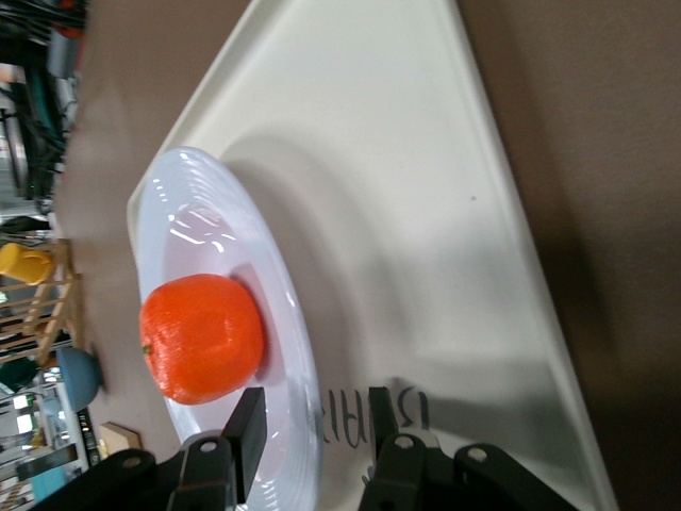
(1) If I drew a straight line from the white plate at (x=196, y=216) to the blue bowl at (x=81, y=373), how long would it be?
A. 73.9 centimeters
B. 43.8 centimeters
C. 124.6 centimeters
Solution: A. 73.9 centimeters
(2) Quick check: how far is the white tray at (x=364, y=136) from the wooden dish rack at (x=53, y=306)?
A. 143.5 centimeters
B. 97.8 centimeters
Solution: B. 97.8 centimeters
